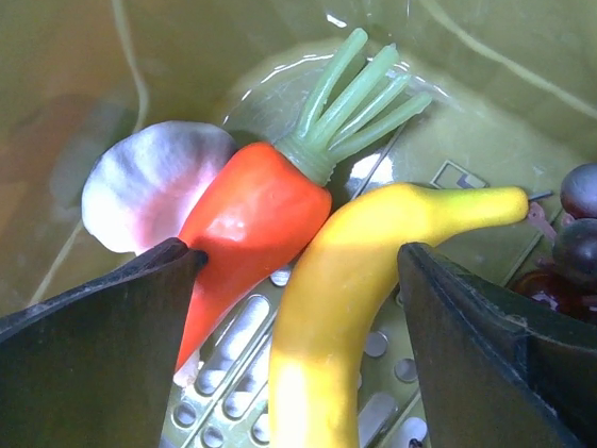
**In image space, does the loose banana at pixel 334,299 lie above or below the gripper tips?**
below

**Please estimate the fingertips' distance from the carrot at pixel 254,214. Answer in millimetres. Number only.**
17

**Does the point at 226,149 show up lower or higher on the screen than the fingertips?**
higher

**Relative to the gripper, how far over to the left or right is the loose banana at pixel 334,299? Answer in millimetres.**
right 13

